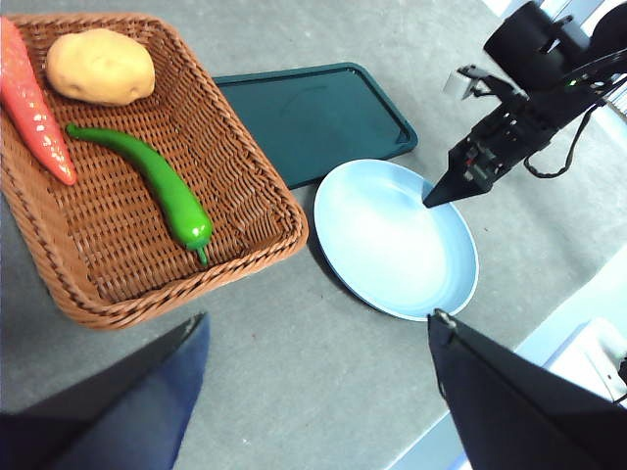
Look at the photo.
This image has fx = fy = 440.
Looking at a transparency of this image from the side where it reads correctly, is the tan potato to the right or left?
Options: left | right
left
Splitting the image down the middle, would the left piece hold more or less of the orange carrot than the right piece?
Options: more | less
more
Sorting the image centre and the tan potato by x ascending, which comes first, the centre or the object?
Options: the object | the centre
the object
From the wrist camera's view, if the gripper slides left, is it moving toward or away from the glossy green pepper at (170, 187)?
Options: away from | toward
toward
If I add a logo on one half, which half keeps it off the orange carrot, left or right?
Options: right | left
right
